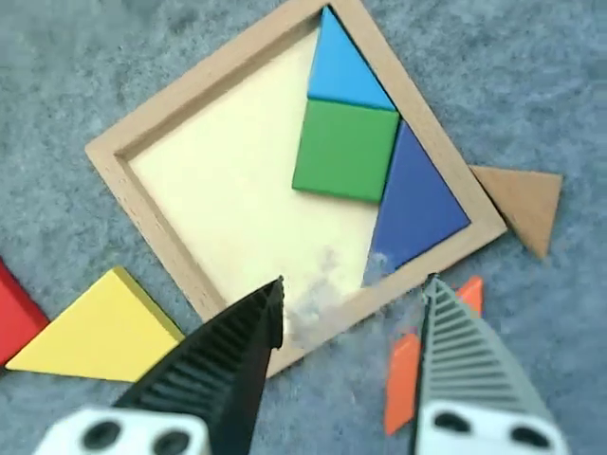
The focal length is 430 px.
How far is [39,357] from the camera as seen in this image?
18.3cm

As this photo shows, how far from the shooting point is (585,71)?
0.152m

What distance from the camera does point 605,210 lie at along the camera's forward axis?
0.523 feet

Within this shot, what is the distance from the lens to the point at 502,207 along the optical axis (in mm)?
156

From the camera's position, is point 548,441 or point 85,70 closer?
point 548,441

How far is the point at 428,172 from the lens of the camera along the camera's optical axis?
0.157 meters

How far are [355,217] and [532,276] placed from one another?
0.072 m

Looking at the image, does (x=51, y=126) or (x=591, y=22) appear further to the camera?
(x=51, y=126)

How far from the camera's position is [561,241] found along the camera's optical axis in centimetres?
16.3

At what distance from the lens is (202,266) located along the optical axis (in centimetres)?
17.5

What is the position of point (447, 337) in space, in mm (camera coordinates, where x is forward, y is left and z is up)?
(98, -33, -25)

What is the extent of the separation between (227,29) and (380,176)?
0.084 m

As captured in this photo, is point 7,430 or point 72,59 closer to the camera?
point 72,59

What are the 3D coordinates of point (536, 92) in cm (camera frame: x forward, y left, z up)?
(15.4, -8.4, 4.9)

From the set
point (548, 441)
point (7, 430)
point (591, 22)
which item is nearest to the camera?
point (548, 441)

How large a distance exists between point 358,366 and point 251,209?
0.078m

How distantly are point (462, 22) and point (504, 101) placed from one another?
3.2cm

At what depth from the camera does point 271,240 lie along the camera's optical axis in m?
0.170

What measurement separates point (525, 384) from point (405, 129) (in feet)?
0.322

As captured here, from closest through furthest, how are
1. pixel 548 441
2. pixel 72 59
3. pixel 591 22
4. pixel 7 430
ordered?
pixel 548 441
pixel 591 22
pixel 72 59
pixel 7 430

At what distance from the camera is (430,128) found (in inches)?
6.09

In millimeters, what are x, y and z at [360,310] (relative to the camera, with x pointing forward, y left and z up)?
(166, -23, -32)

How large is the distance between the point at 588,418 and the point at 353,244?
0.390 feet
